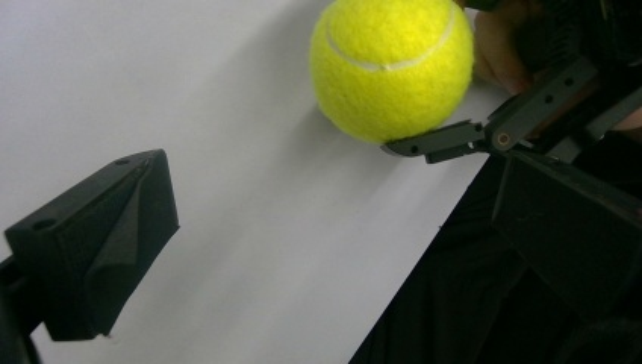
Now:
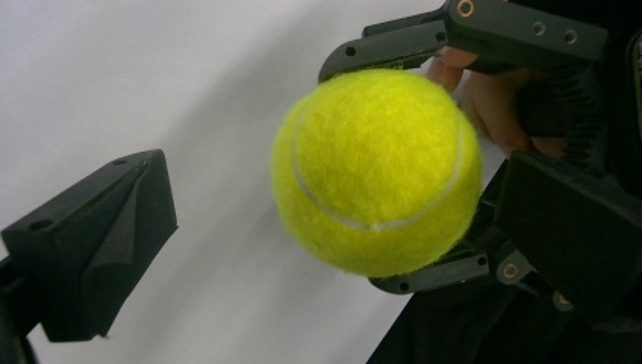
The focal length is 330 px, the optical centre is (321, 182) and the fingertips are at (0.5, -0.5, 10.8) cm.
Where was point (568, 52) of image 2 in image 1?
out of view
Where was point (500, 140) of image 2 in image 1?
[503, 75]
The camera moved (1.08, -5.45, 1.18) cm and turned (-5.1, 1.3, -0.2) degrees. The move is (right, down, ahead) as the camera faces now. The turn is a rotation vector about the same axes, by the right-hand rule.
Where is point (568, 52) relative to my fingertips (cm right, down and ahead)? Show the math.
Same point in image 1: out of view, so can't triangulate
Estimated depth: about 10.5 cm
Right of the camera: about 8.0 cm
Down from the camera: about -4.2 cm
From the fingertips = (right, down, depth) - fingertips = (8.0, -4.2, 10.5) - (0.5, -0.5, 10.8) = (7.5, -3.7, -0.3) cm
Would closing now pinch that exact spot? no
